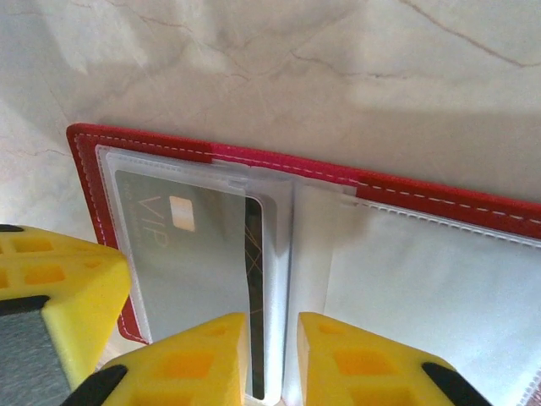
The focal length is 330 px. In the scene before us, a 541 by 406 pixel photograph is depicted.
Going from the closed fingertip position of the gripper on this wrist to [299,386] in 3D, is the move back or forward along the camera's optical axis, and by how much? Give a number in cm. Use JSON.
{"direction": "forward", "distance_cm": 3.2}

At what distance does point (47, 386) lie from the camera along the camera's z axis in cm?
8.9

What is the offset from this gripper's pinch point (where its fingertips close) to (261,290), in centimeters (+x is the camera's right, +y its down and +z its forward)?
(-0.3, -0.8, 1.1)

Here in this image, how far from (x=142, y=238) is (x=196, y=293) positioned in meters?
0.028

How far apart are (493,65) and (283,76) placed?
43 millimetres

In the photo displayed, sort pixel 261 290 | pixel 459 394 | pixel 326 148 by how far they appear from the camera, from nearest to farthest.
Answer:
pixel 459 394
pixel 326 148
pixel 261 290

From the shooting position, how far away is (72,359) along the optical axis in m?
0.092

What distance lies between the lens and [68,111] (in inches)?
4.76

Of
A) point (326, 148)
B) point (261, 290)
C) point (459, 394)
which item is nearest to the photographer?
point (459, 394)

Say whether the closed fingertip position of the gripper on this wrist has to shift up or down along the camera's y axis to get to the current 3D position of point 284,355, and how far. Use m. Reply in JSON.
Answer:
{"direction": "down", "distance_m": 0.020}

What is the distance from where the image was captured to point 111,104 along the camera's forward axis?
0.360ft

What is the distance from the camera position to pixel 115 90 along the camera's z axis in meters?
0.106

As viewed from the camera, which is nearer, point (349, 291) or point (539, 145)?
point (539, 145)

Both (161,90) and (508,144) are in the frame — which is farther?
(161,90)

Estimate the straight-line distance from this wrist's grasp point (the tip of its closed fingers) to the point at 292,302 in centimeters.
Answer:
1.4

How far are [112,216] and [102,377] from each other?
2.95 inches

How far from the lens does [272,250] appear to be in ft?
0.312

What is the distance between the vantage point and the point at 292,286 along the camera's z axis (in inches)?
3.99

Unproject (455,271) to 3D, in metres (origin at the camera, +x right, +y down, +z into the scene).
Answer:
(0.044, 0.016, 0.078)

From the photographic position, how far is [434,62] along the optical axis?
65 mm

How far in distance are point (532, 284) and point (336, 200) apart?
4.6cm

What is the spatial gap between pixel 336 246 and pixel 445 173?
0.032 metres

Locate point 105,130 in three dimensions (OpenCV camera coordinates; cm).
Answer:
(-5.4, -2.5, 11.0)

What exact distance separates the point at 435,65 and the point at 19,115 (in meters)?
0.153

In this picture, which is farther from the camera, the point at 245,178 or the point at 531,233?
the point at 245,178

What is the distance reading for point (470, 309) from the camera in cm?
8.0

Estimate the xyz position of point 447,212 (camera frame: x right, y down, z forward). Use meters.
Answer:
(0.041, 0.002, 0.074)
